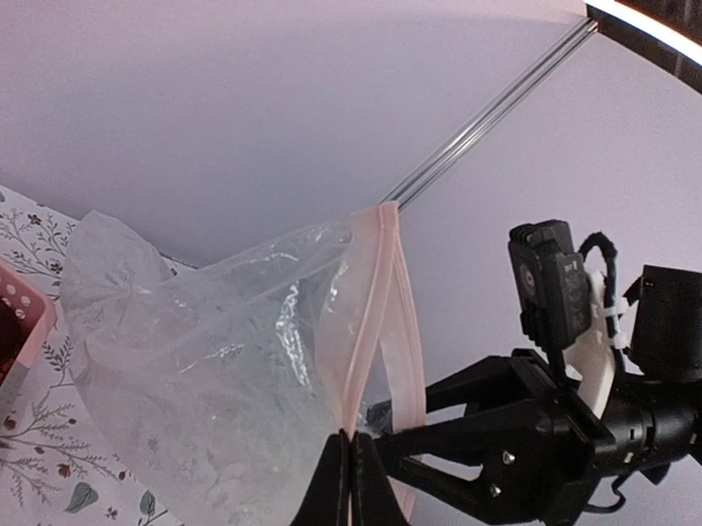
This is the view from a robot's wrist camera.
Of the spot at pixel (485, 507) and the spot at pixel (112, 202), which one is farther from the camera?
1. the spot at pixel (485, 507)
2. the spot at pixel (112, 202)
2
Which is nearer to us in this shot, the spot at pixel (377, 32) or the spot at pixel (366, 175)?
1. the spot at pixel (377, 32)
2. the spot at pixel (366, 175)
1
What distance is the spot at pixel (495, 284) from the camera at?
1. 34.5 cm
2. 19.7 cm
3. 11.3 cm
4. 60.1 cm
4
